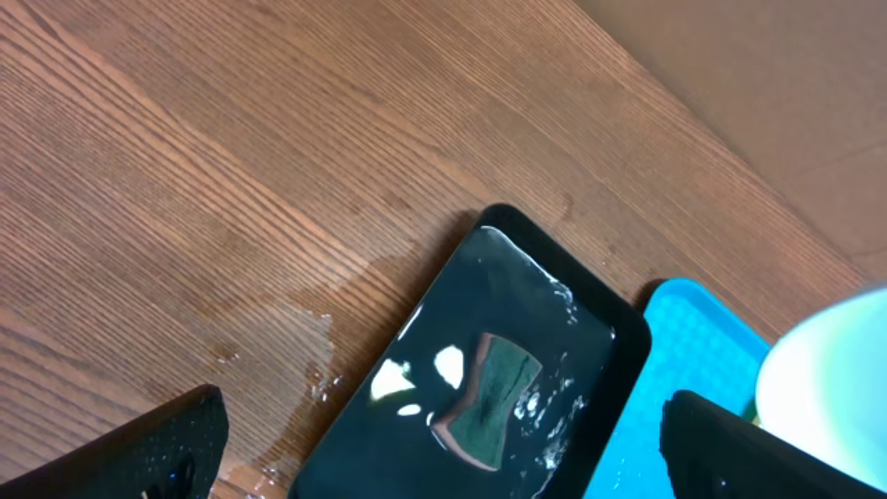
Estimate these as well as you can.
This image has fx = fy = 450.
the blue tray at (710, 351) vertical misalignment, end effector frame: down 21 centimeters
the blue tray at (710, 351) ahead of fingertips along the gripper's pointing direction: 29 centimeters
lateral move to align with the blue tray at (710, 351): right 26 centimeters
